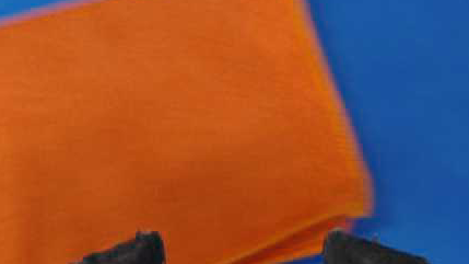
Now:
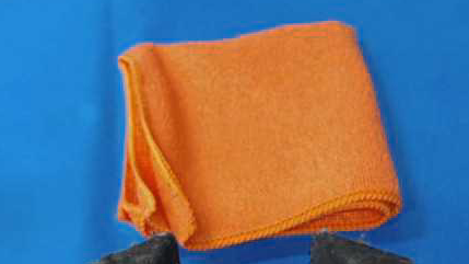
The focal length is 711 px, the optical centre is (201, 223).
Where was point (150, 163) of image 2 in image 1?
out of view
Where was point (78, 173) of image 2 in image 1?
out of view
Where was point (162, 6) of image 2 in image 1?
out of view
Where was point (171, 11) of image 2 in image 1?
out of view
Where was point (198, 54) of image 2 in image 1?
out of view
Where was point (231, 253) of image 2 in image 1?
out of view
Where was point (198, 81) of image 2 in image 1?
out of view
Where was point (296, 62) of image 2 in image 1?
out of view
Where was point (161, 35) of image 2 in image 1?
out of view
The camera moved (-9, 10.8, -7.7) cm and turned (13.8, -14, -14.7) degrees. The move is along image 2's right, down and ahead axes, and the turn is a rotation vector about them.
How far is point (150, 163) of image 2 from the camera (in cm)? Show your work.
Match in image 1: out of view, so can't triangulate
Estimated depth ≈ 36.6 cm
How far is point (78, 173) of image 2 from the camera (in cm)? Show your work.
Match in image 1: out of view, so can't triangulate
Estimated depth ≈ 40.5 cm
